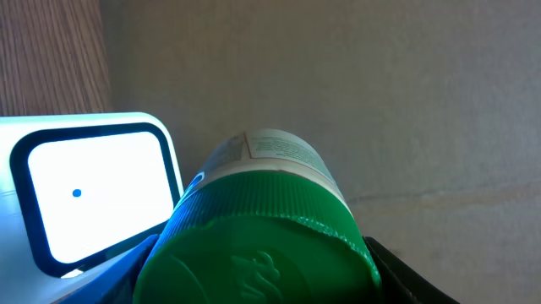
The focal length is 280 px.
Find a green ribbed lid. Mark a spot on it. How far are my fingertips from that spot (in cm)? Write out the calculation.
Where the fingertips would meet: at (267, 251), depth ~ 9.5 cm
Green ribbed lid: at (259, 244), depth ~ 6.5 cm
Ahead = object depth - fingertip depth = 6.5 - 9.5 = -3.0 cm
Right of the fingertips ~ -0.2 cm
Down from the fingertips ~ -1.2 cm
Total distance = sqrt(ahead**2 + right**2 + down**2) = sqrt((-3.0)**2 + (-0.2)**2 + (-1.2)**2) = 3.2 cm
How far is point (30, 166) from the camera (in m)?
0.124
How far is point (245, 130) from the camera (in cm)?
25.1
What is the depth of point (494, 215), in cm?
19.7
